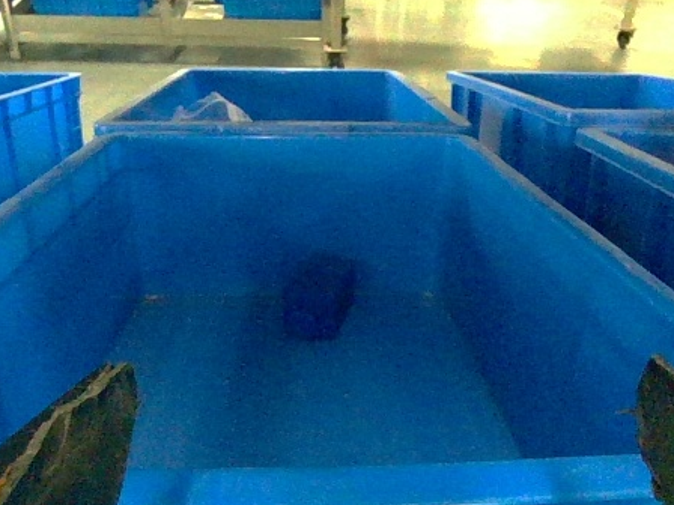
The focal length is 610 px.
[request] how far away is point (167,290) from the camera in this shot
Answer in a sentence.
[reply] The camera sees point (167,290) at a depth of 56 centimeters.
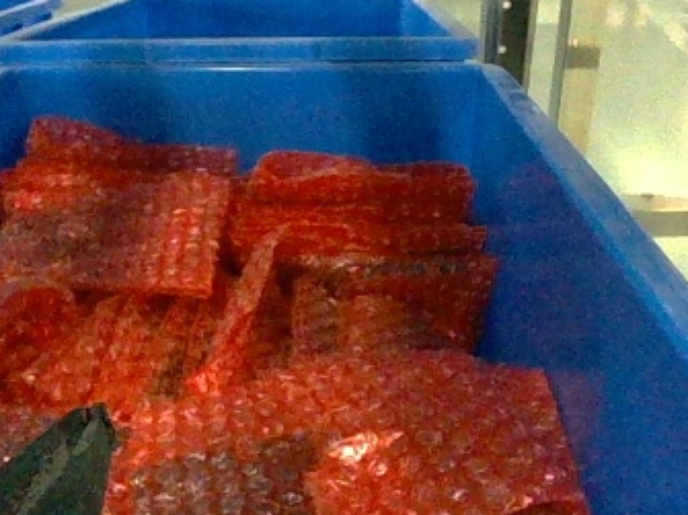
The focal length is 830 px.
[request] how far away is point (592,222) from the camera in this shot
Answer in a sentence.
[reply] The camera sees point (592,222) at a depth of 29 centimeters.
